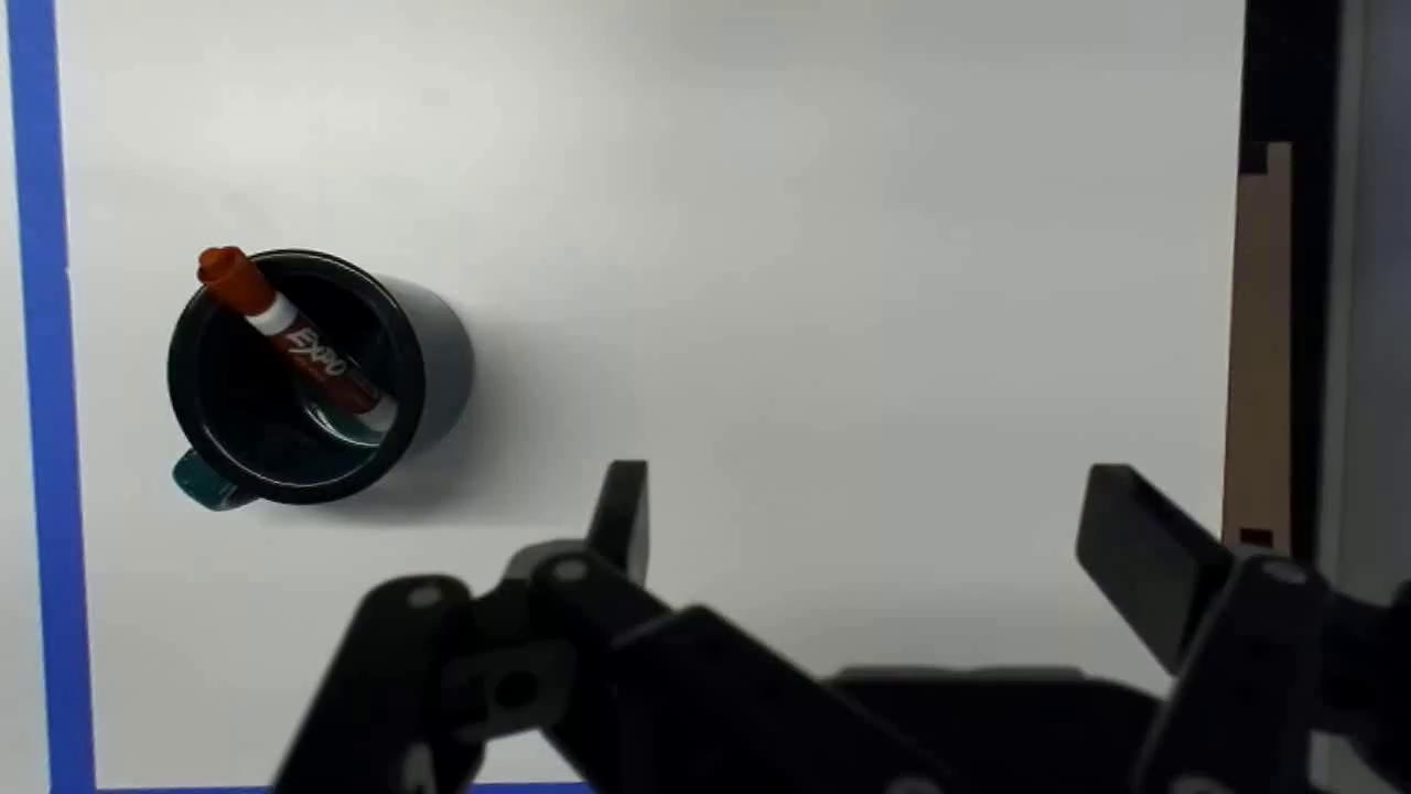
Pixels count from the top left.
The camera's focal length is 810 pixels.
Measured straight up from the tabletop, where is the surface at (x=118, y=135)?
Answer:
0.0 centimeters
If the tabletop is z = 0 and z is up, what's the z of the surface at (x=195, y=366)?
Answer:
9.0 centimeters
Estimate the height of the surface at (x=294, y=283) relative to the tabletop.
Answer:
8.5 centimeters
